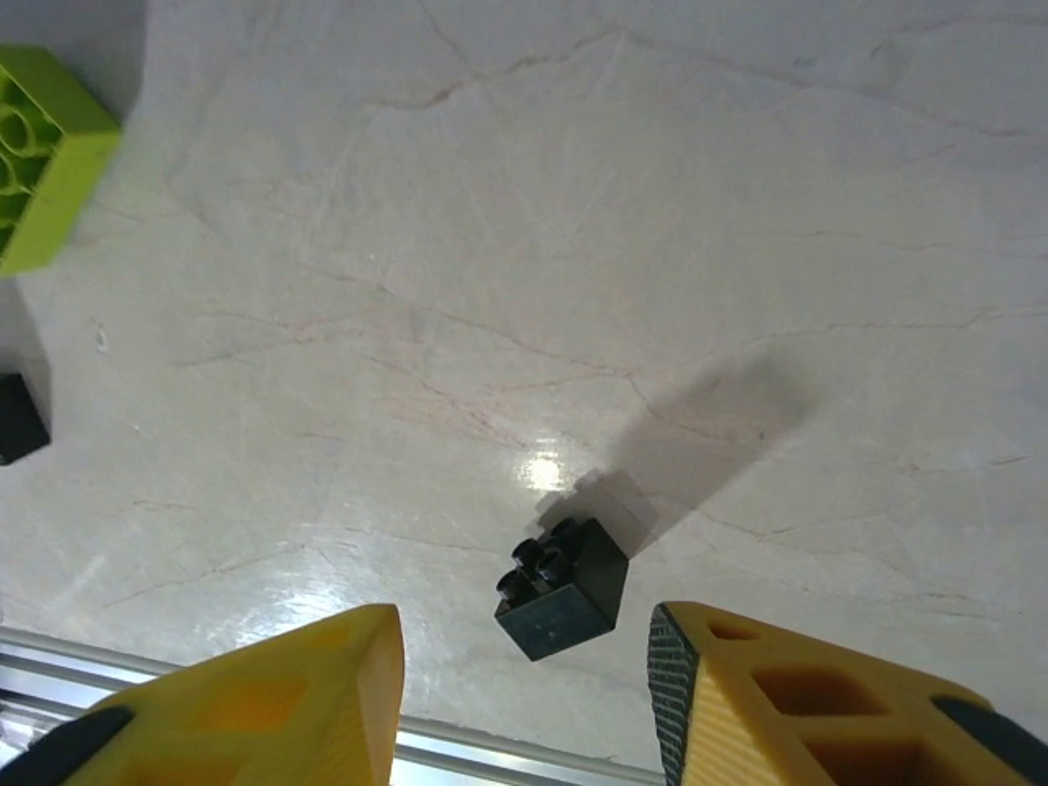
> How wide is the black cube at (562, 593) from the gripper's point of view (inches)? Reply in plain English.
To fit around the black cube at (562, 593), the fingers should spread 1.7 in.
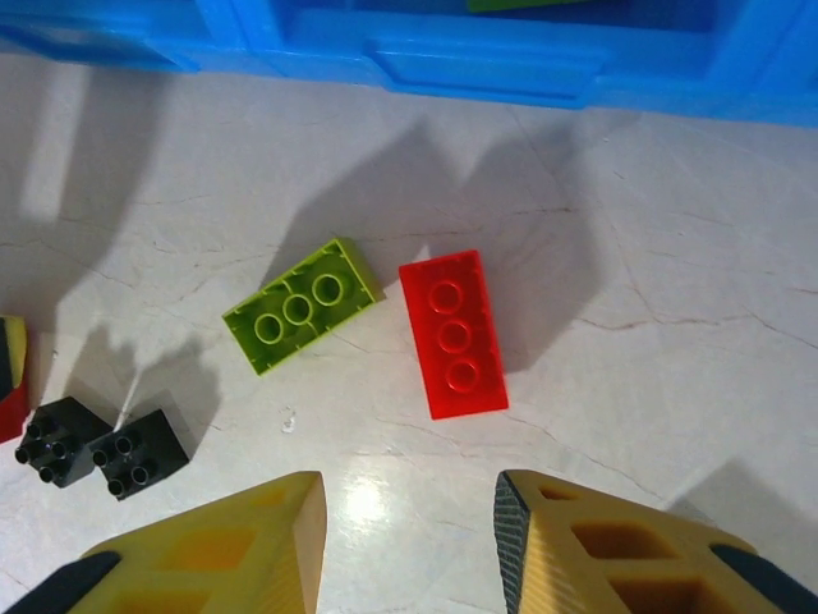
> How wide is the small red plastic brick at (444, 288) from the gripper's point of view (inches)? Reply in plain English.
To fit around the small red plastic brick at (444, 288), the fingers should spread 1.2 in.
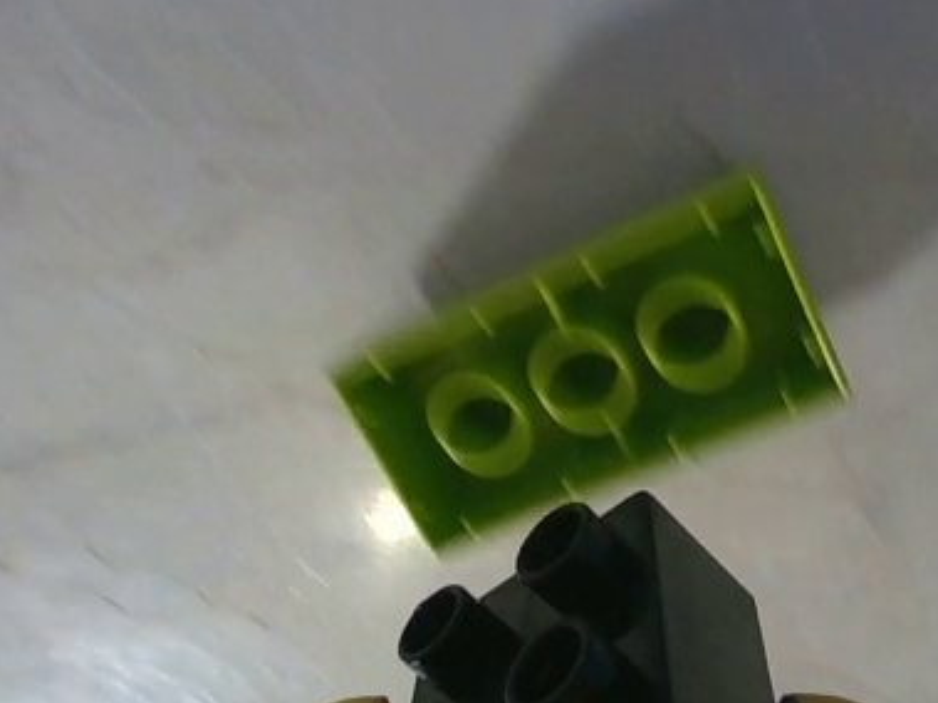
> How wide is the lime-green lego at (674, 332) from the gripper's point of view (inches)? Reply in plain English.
To fit around the lime-green lego at (674, 332), the fingers should spread 1.2 in.
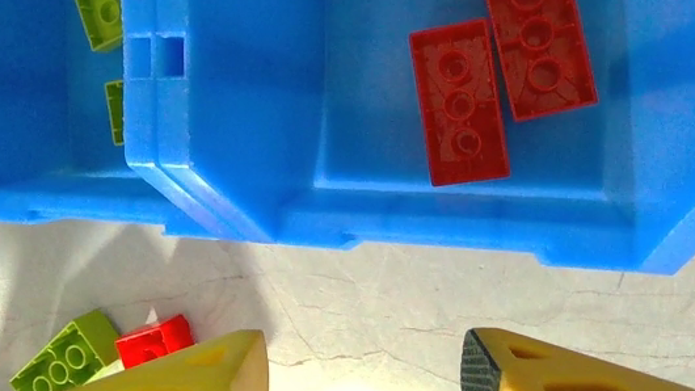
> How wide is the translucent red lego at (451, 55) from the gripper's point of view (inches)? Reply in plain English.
To fit around the translucent red lego at (451, 55), the fingers should spread 1.2 in.
